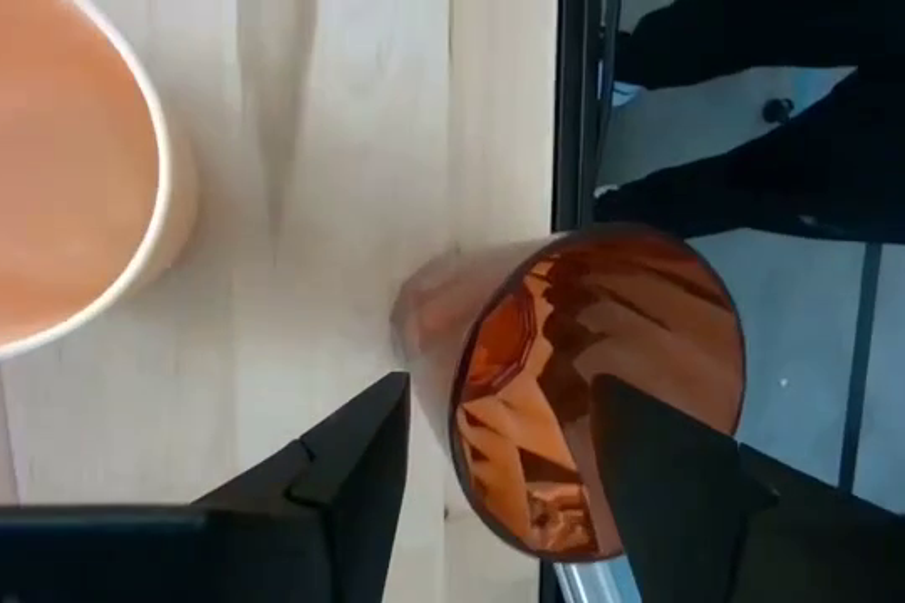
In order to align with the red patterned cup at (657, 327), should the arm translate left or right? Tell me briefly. Right, that's it.
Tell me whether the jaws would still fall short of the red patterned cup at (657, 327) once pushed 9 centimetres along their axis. no
